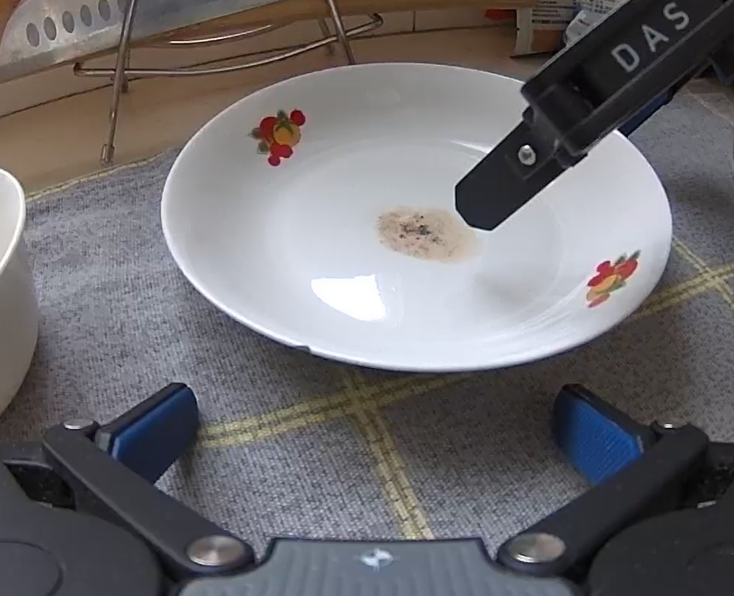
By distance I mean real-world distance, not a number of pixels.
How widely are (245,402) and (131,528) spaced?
8.9cm

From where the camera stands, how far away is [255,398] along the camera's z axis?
158mm

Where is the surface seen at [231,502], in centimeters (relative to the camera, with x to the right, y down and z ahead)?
(-3.6, 5.4, 13.5)

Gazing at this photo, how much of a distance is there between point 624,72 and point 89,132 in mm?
288

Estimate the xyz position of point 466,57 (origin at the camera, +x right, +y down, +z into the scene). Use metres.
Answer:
(0.068, -0.164, 0.345)

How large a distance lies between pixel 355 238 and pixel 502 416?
0.085 m

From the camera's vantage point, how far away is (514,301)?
17.5 centimetres

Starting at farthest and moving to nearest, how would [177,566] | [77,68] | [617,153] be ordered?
[77,68] > [617,153] > [177,566]

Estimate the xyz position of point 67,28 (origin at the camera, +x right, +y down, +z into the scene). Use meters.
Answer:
(-0.148, -0.129, 0.215)

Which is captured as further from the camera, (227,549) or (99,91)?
(99,91)

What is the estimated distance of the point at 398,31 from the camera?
37.9 centimetres

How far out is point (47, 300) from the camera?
185mm

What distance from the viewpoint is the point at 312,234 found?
7.94 inches

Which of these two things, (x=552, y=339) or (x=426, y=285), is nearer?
(x=552, y=339)

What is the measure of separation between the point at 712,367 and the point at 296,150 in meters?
0.190

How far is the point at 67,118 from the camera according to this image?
29.4 cm

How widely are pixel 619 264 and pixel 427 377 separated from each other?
74mm

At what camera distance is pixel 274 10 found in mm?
245

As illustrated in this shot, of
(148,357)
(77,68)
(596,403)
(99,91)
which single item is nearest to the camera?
(596,403)

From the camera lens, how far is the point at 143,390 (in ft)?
0.521

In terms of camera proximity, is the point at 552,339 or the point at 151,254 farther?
the point at 151,254

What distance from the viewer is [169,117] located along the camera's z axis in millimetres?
283

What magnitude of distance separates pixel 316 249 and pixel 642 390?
0.122 meters
